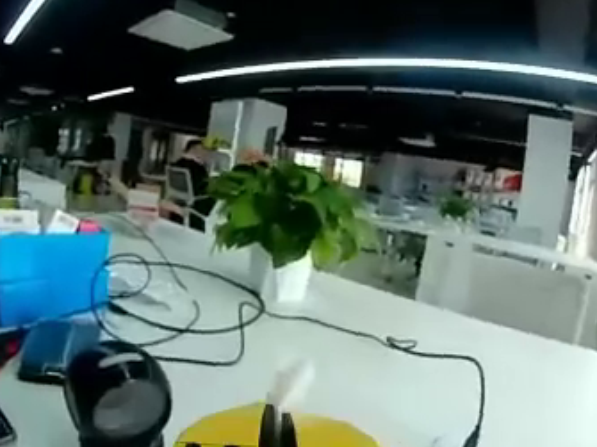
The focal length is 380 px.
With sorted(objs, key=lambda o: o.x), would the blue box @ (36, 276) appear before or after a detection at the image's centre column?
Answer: before
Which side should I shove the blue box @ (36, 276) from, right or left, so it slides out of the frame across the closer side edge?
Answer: right
